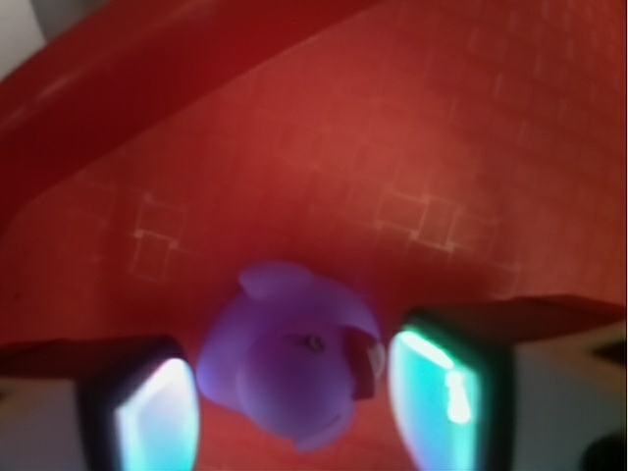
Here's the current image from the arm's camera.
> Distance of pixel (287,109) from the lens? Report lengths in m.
0.082 m
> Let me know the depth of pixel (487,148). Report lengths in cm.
8.4 cm
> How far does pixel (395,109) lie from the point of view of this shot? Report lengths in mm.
83 mm
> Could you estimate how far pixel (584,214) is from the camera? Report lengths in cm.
8.5 cm
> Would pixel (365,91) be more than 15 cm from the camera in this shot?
No
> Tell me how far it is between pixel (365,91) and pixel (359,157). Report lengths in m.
0.017 m
